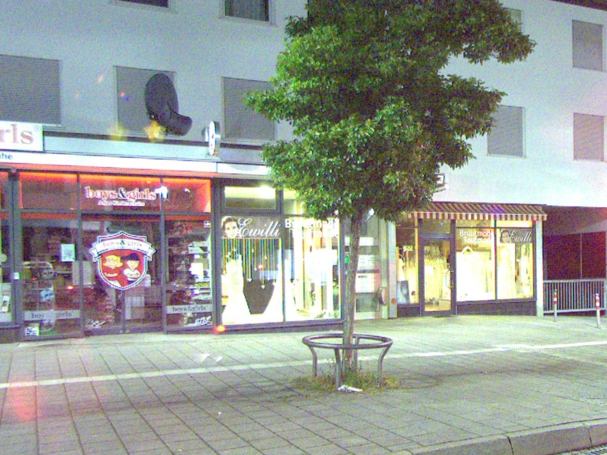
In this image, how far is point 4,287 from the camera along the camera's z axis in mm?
12222

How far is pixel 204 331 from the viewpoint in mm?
11638

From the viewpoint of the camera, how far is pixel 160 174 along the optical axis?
39.7 ft

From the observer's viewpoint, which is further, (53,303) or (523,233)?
(523,233)

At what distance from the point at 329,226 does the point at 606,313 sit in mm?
11045

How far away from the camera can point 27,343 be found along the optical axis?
33.6 feet

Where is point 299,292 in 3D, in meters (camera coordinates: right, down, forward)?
(-0.09, 1.72, 15.99)

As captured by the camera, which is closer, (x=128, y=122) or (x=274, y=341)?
(x=274, y=341)

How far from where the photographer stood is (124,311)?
45.0ft

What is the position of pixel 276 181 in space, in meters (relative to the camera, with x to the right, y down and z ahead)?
(-0.34, -0.58, 7.93)

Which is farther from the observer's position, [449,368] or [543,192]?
[543,192]

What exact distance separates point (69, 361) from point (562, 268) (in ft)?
70.1

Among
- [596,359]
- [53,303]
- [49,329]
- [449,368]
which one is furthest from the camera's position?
[53,303]

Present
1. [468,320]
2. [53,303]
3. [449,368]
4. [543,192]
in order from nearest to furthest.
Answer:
[449,368], [53,303], [468,320], [543,192]

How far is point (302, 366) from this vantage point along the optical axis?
842 cm

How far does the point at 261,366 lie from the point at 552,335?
23.2 ft

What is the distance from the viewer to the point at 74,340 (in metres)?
10.5

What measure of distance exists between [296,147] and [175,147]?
5.01m

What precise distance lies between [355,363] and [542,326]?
24.1 feet

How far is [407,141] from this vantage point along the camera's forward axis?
6456 mm

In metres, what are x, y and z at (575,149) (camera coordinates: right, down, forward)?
(8.98, -2.51, 18.50)

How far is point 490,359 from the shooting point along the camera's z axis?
900 centimetres

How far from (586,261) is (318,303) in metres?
14.2
